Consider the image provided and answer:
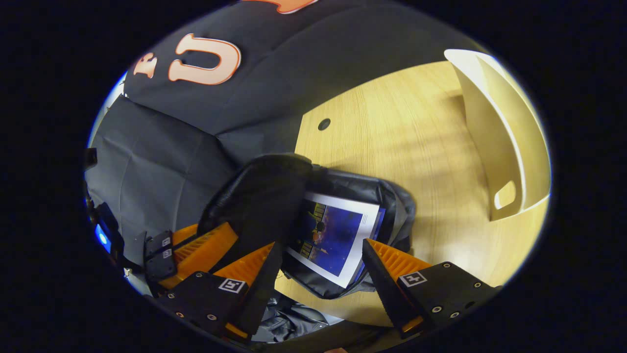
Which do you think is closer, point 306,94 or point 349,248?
point 349,248

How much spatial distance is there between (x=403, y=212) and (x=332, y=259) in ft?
0.521

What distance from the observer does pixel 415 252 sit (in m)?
0.200

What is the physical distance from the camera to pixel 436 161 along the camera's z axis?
224 mm

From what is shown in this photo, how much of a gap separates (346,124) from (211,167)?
28.55 inches

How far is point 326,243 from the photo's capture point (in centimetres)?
27.9

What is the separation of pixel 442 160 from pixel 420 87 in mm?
250

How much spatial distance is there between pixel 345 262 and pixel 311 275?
0.341 feet

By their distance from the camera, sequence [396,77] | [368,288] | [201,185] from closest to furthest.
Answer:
[368,288] → [396,77] → [201,185]

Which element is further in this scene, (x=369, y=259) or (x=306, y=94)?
(x=306, y=94)

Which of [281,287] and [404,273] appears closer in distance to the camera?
[404,273]

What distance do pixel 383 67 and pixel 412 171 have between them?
0.399 metres

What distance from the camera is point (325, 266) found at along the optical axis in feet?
0.855

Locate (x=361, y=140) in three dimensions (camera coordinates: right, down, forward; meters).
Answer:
(0.120, -0.111, 0.374)

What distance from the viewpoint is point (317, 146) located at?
500mm

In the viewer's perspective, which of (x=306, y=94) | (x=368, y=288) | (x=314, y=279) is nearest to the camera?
(x=368, y=288)

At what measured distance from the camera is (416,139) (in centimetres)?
26.6

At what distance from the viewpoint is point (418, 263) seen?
0.086 meters

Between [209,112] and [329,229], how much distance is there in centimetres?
74.1

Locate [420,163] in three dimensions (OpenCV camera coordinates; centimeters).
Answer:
(20.1, -3.5, 24.9)

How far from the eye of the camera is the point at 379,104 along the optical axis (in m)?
0.368

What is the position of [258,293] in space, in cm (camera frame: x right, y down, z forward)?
(-3.5, 8.2, 7.0)

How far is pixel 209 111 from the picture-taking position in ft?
1.785
